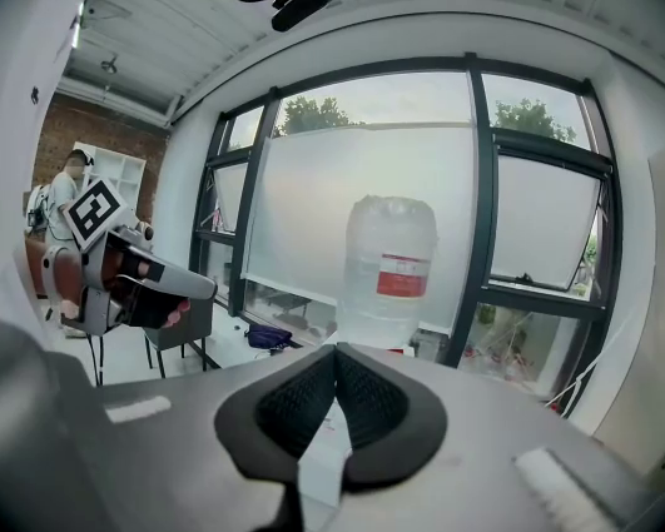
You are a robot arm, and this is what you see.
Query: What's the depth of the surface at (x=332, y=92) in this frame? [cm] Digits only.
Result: 116.5
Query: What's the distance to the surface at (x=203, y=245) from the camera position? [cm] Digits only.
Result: 193.5
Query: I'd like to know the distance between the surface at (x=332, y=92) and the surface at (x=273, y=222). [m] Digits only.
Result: 1.176
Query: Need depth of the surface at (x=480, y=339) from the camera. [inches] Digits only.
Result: 35.4
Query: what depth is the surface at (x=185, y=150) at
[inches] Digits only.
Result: 60.4
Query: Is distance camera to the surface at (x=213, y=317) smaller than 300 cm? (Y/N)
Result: Y
